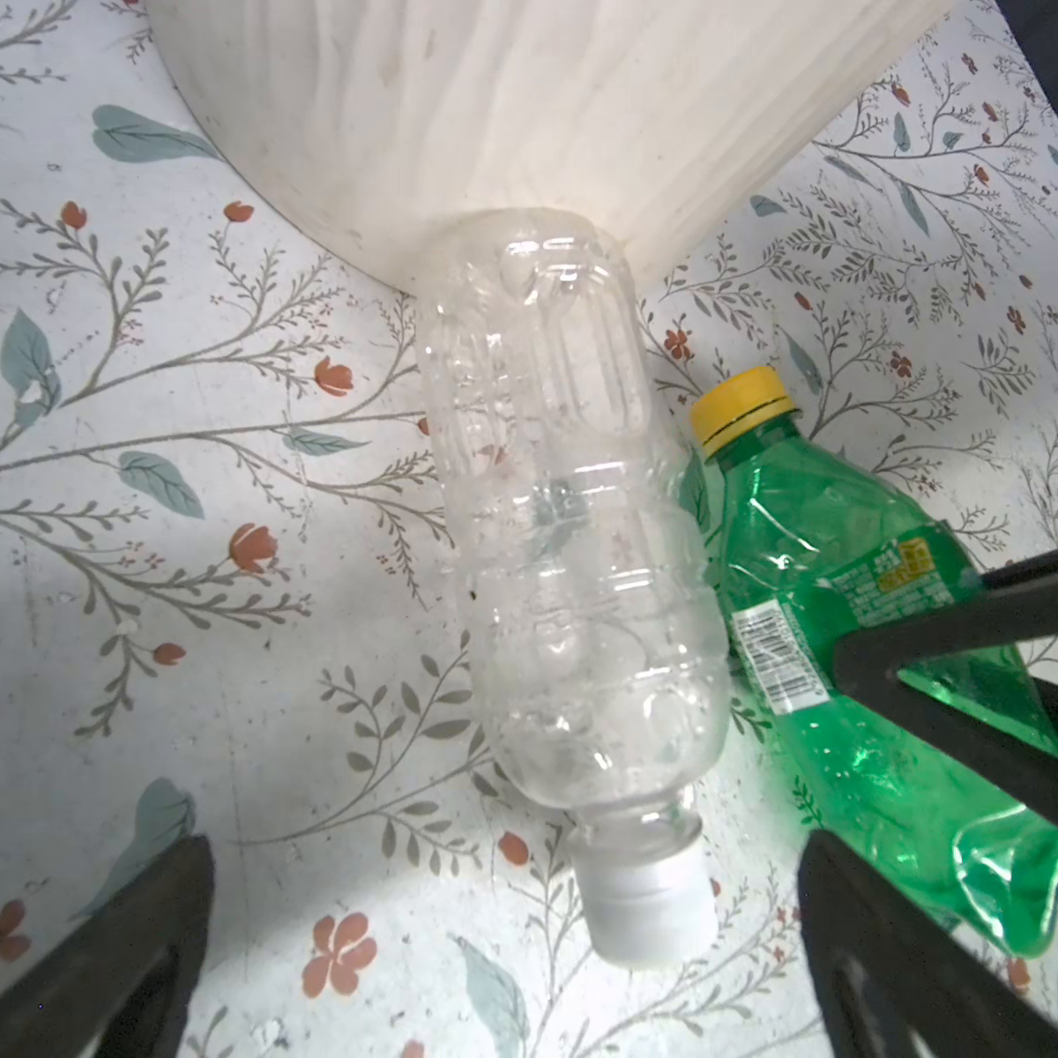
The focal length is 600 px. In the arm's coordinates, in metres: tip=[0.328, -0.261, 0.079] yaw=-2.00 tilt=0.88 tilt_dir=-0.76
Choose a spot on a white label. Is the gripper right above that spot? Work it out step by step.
White label: pixel (781, 666)
Spot straight below the gripper: (404, 831)
Gap right in the picture ≈ 0.105 m
Gap up in the picture ≈ 0.039 m
Picture right, in the arm's axes = (cos(yaw), sin(yaw)) = (cos(-2.00), sin(-2.00)) = (-0.416, -0.909)
Picture up, in the arm's axes = (-sin(yaw), cos(yaw)) = (0.909, -0.416)
Move = gap right · picture right + gap up · picture up = 0.105 · (-0.416, -0.909) + 0.039 · (0.909, -0.416) = (-0.008, -0.112) m
New position = tip + move = (0.328, -0.261) + (-0.008, -0.112) = (0.320, -0.373) m
Distance to move = √((-0.008)² + (-0.112)²) = 0.112 m
Lined up (within 0.02 m)? 0.112 ≥ 0.02, so no
